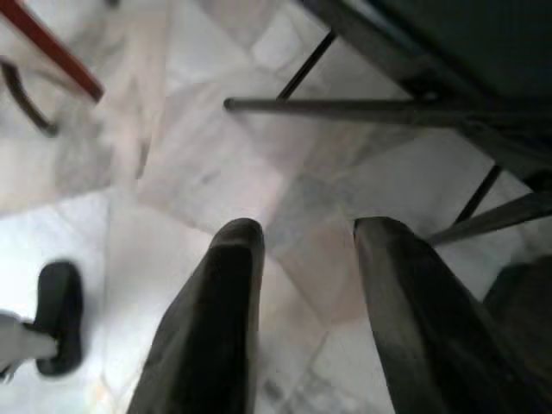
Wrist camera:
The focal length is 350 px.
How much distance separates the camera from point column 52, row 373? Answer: From the lens, point column 52, row 373 is about 57.6 centimeters away.
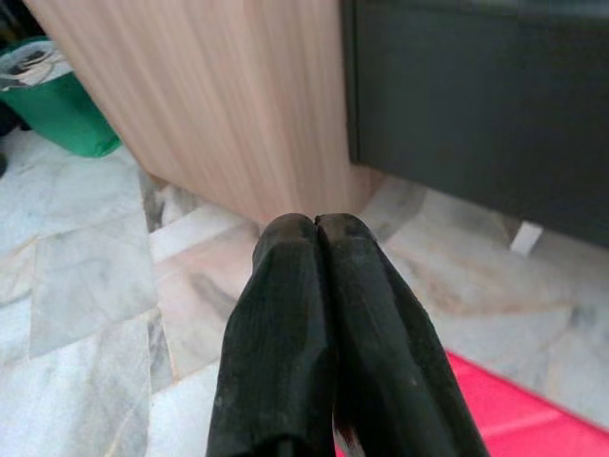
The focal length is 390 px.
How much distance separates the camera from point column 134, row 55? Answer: From the lens, point column 134, row 55 is about 64.6 centimeters away.
